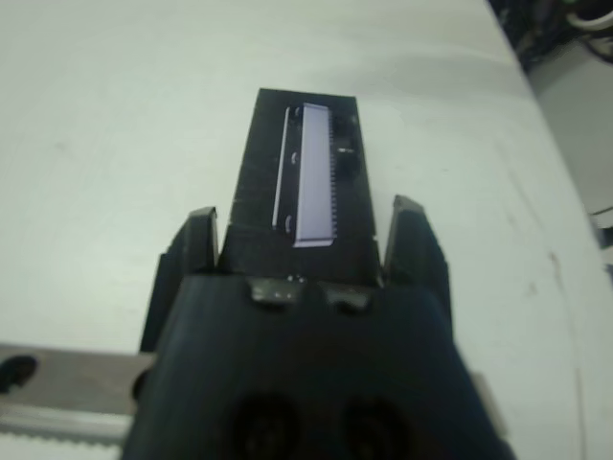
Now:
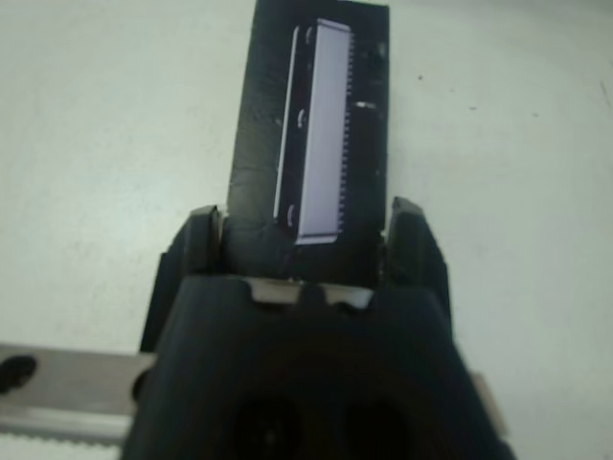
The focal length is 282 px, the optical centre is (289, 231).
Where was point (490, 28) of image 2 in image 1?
[416, 113]
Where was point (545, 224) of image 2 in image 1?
[447, 235]
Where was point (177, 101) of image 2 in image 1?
[210, 159]
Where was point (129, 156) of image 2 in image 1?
[180, 190]
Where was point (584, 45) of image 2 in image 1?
[489, 119]
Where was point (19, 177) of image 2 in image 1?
[111, 201]
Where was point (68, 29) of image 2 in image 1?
[142, 114]
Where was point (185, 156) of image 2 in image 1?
[214, 191]
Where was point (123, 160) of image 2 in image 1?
[176, 193]
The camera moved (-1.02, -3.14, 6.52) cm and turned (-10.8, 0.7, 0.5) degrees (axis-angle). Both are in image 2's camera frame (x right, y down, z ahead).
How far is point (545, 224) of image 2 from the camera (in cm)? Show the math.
Match in image 1: (447, 235)
Lens distortion: small
Corrected for the turn = (447, 235) rotated by (10.8, -0.7, -0.5) degrees = (445, 180)
Parallax in x = 445 - 545 = -100 px
Pixels from centre = 445 - 289 = 156 px
Depth = (focal length * move right - pixels from centre * move ahead) / parallax = (282 * (-1.02) - 156 * 6.52) / (-100) = (-287.64 - 1017.12) / (-100) = -1304.76 / (-100) = 13.0 cm
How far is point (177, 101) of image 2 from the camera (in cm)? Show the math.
Match in image 1: (210, 159)
Lens distortion: small
Corrected for the turn = (210, 159) rotated by (10.8, -0.7, -0.5) degrees = (200, 99)
Parallax in x = 200 - 177 = 23 px
Pixels from centre = 200 - 289 = -89 px
Depth = (focal length * move right - pixels from centre * move ahead) / parallax = (282 * (-1.02) - (-89) * 6.52) / 23 = (-287.64 - (-580.28)) / 23 = 292.64 / 23 = 12.7 cm
